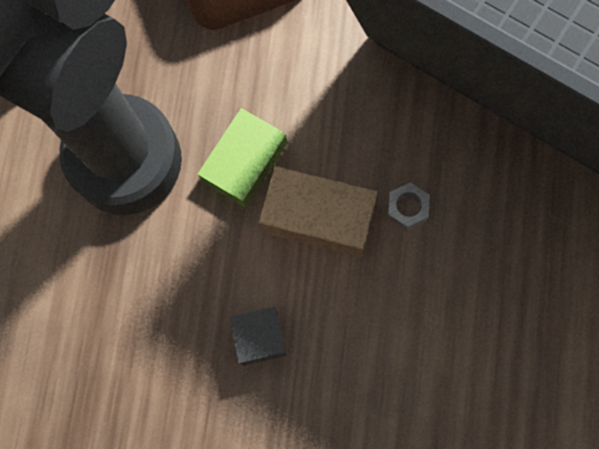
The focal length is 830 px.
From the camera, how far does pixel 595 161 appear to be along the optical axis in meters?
0.506

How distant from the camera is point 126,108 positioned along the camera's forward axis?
46.8cm

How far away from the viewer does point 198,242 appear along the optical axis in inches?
21.58

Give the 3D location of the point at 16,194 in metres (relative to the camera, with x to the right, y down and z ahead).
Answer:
(-0.192, -0.020, 0.560)

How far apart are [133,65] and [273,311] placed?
0.205 metres

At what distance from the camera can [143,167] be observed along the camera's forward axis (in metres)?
0.525

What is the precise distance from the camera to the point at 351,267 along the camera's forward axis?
0.541 metres

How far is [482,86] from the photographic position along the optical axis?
1.580 feet

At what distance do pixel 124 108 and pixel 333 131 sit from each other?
0.156 m

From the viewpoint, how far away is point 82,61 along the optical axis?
36.6 cm

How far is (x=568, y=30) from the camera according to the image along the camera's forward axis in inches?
22.01

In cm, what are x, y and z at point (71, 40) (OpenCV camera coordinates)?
(-9.8, -7.9, 35.4)

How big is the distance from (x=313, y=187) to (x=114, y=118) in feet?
0.446

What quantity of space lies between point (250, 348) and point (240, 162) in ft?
0.401

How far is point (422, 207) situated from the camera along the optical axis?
534 millimetres

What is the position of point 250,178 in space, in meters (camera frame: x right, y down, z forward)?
(-0.032, -0.030, 0.538)
